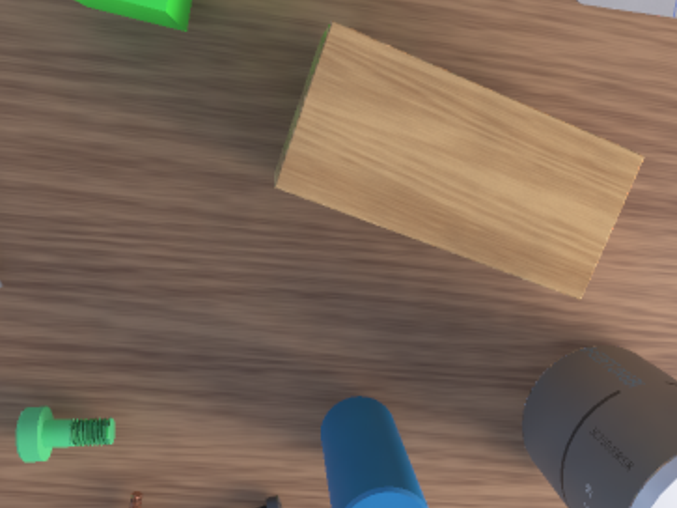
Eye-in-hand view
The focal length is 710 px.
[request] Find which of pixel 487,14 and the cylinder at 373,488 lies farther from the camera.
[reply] Pixel 487,14, I'd say.
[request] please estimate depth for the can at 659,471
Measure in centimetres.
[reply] Close to 22.8 cm.
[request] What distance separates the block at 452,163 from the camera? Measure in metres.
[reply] 0.251 m, roughly.
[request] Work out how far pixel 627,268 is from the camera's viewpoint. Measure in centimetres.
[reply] Roughly 32.6 cm from the viewpoint.
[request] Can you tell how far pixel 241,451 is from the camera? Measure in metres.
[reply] It's 0.326 m away.
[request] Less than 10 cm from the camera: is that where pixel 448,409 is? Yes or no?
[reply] no
